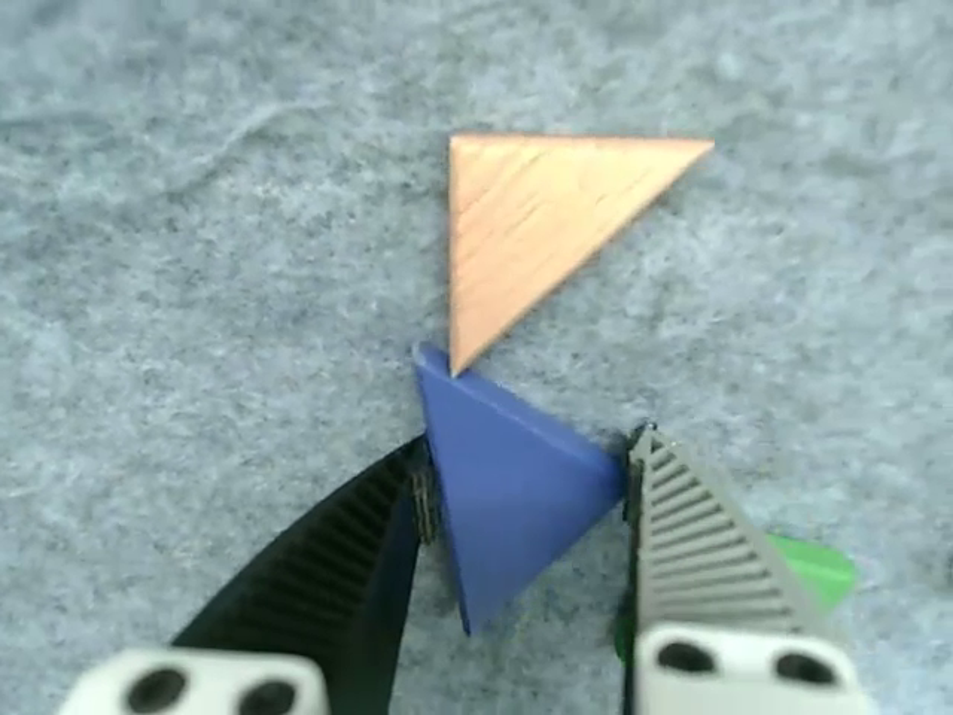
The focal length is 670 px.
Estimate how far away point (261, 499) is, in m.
0.13
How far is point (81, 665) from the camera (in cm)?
15.1
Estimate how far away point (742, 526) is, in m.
0.10
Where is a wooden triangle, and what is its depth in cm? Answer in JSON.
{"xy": [538, 201], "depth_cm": 9.0}
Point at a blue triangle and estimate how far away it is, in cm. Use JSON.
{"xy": [527, 484], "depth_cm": 11.4}
